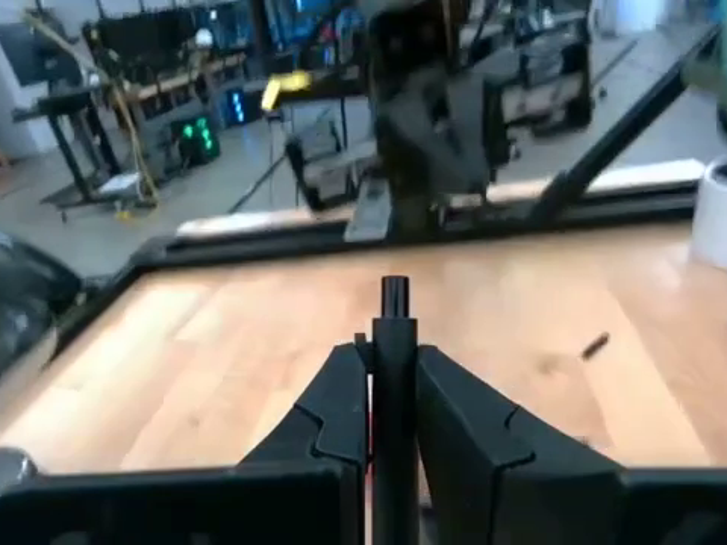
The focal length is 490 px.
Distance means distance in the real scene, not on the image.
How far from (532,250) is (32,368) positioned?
446mm

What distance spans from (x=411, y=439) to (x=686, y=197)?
54.6 cm

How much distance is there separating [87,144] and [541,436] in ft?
15.17

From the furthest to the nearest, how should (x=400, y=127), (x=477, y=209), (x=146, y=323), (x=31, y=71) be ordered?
(x=31, y=71)
(x=477, y=209)
(x=146, y=323)
(x=400, y=127)

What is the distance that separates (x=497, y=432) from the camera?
6.7 cm

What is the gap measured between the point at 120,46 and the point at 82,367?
4.35 metres

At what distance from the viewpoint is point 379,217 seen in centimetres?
60.1

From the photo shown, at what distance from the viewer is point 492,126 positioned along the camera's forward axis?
27.6 centimetres

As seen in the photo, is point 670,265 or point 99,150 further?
point 99,150

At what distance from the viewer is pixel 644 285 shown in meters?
0.42

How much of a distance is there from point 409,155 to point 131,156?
14.376 feet

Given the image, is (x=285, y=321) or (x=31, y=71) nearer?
(x=285, y=321)

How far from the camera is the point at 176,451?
0.34m

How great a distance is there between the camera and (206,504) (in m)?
0.04

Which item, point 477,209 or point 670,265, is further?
point 477,209

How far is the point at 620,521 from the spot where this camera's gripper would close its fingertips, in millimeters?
74

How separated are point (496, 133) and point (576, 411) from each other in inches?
7.20

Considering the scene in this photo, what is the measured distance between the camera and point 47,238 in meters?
3.58

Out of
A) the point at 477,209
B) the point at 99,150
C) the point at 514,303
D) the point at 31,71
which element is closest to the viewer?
the point at 514,303

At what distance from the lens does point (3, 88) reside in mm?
4905

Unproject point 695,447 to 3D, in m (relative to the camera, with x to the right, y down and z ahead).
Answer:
(0.188, 0.099, 0.281)

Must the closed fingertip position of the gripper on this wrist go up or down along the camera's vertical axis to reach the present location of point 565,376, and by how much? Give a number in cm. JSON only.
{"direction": "down", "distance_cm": 5.3}

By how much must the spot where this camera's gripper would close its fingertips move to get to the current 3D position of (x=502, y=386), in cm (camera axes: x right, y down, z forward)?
(9.2, 6.0, 23.9)

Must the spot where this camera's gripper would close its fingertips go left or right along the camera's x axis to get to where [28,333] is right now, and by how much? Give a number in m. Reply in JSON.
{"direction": "left", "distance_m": 0.141}

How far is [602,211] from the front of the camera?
526mm

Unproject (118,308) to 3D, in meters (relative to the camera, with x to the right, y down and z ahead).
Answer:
(-0.287, 0.042, 0.562)

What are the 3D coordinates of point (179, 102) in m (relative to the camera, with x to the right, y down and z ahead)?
(-1.733, -1.602, 4.553)
